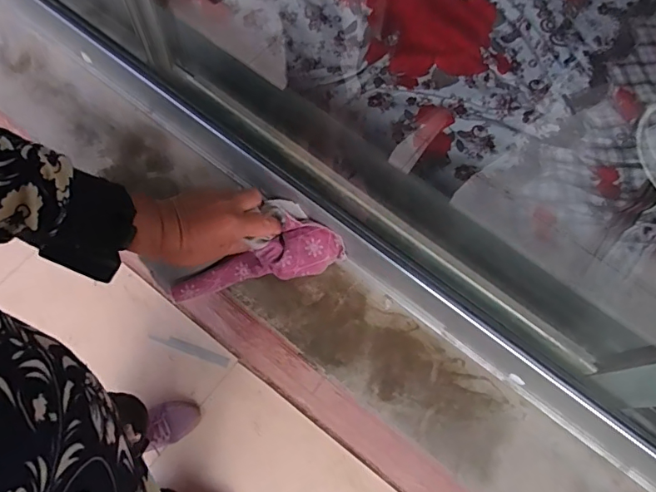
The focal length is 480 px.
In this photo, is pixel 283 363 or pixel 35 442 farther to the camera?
pixel 283 363

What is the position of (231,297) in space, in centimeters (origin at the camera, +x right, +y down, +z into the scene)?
(-10.8, 5.8, 53.8)

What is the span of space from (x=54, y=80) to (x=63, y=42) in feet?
0.175

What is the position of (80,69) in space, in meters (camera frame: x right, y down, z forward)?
(-0.322, -0.230, 0.624)

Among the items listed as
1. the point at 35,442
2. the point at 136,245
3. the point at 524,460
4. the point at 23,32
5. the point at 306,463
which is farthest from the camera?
the point at 306,463

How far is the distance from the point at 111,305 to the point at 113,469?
109.5 cm

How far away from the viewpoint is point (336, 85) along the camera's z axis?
884 millimetres

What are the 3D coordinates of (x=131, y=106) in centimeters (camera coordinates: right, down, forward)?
(-25.0, -17.7, 61.0)

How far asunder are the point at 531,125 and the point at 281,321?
2.116 ft

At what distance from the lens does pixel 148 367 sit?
122.9 cm

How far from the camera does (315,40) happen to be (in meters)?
0.943

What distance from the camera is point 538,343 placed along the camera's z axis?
0.474 metres

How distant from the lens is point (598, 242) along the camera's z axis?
0.826 m

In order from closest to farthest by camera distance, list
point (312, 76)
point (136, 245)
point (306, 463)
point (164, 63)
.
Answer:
point (136, 245) → point (164, 63) → point (312, 76) → point (306, 463)

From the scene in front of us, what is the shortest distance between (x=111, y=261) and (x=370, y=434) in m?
0.898

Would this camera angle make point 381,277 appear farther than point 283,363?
No

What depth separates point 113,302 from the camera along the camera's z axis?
1.242 m

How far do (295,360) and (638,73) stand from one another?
1.005 metres

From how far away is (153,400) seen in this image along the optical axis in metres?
1.203

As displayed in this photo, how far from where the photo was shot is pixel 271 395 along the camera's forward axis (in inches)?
47.84

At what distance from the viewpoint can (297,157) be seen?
52.6cm

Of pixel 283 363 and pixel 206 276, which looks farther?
pixel 283 363

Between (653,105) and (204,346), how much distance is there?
1.154 meters
